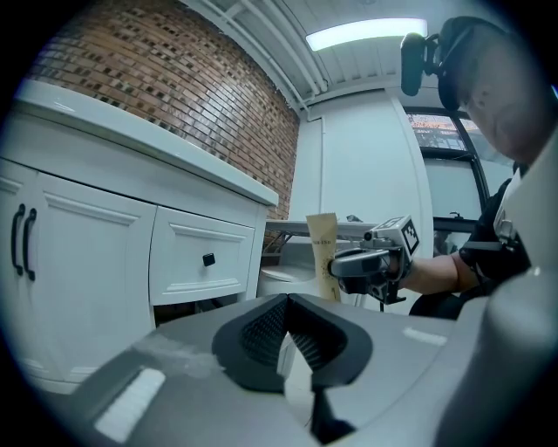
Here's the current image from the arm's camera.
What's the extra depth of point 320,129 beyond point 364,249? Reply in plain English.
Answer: Looks like 43.5 in.
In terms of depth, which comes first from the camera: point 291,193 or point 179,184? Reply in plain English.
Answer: Point 179,184 is nearer.
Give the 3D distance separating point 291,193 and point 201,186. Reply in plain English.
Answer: roughly 45.1 in
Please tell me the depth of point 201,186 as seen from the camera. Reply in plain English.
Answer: It's 11.5 in away.
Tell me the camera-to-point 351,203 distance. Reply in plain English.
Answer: The depth is 40.7 in.
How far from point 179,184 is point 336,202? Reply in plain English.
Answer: Estimated: 44.3 in.
